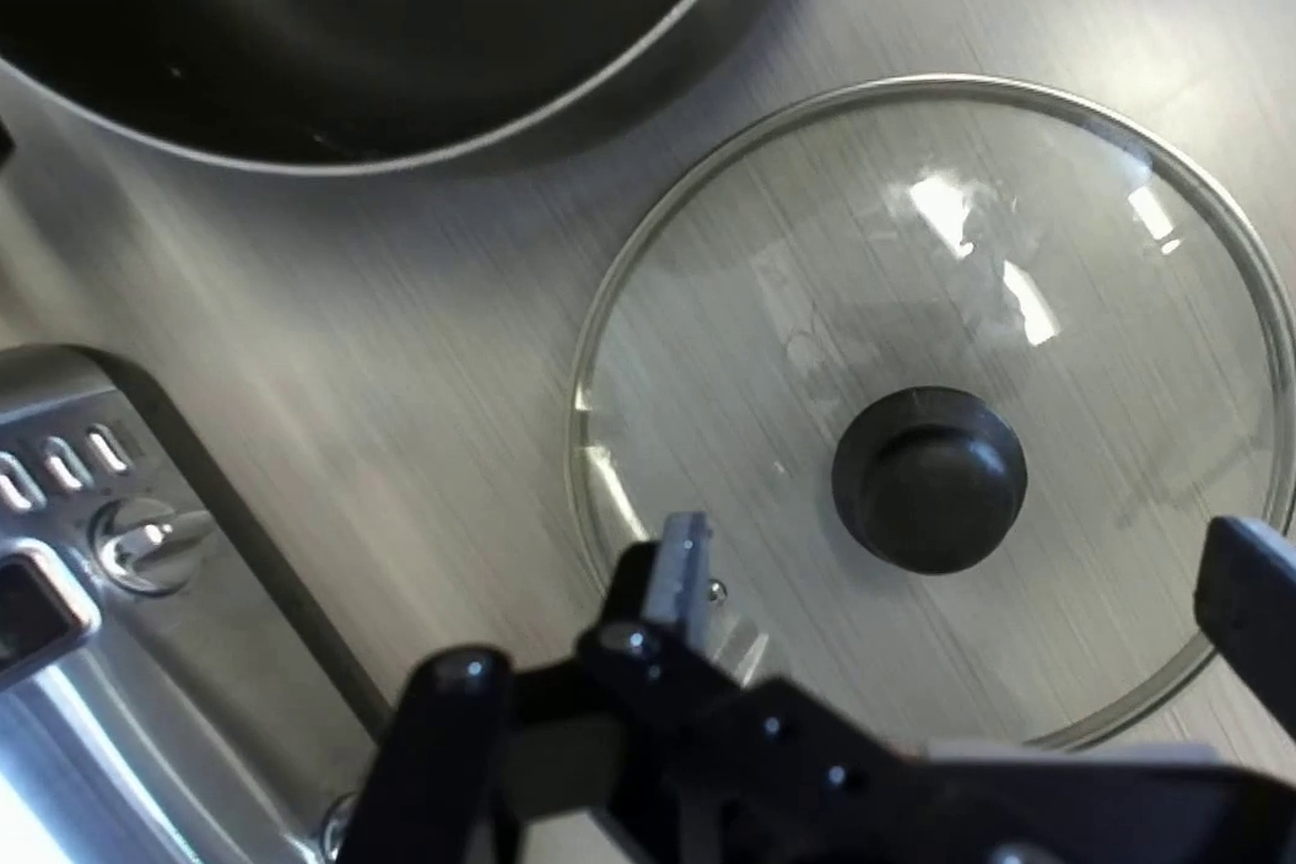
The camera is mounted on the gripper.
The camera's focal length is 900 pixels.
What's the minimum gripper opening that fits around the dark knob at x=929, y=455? Around 0.059 meters.
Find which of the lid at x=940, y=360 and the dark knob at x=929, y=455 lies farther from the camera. The lid.
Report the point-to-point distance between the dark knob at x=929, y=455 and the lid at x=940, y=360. Around 0.066 meters.
